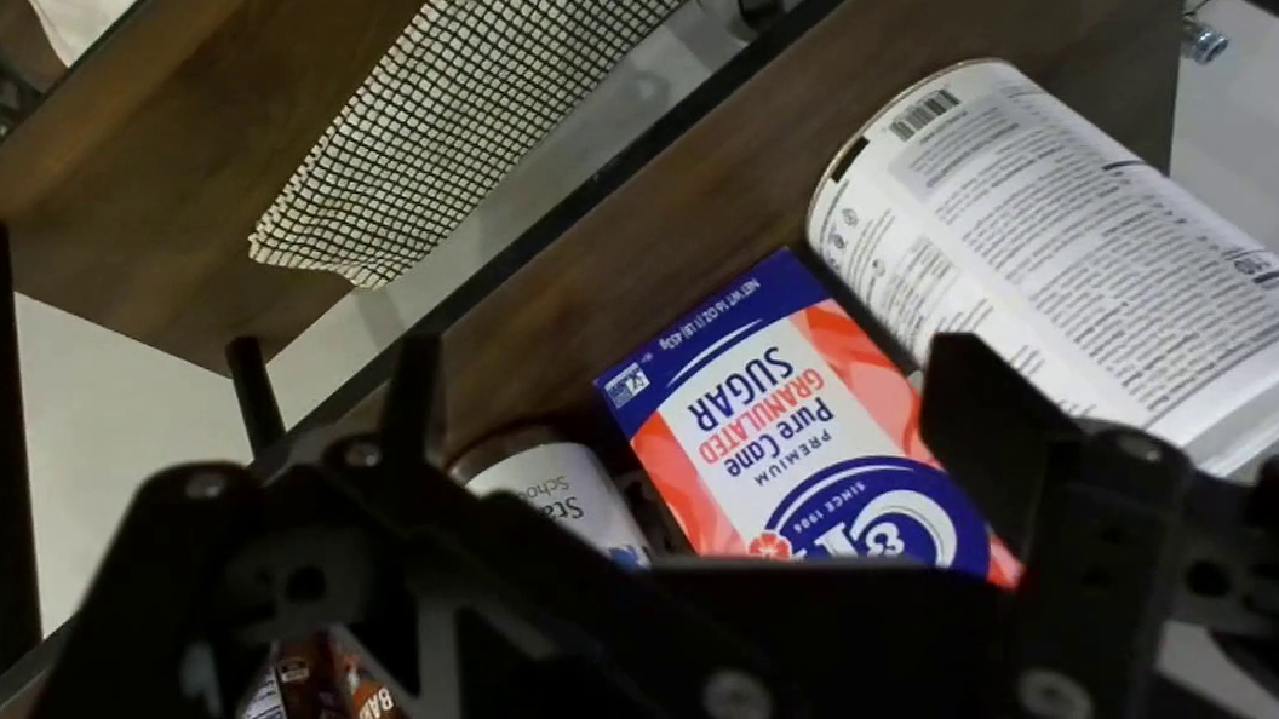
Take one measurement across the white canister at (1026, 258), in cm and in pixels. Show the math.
Real span ≈ 14.2 cm
Edges: (854, 136), (1239, 410)
Span in pixels = √((1239 − 854)² + (410 − 136)²) = 473 px
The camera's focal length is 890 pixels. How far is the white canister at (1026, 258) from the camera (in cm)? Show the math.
Depth = focal length × real span ÷ span in pixels = 890 × 14.2 ÷ 473 = 26.7 cm
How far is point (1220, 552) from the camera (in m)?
0.112
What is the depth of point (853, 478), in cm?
30.4
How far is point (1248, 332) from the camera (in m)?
0.240
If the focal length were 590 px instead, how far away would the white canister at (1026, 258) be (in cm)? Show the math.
Depth = focal length × real span ÷ span in pixels = 590 × 14.2 ÷ 473 = 17.7 cm
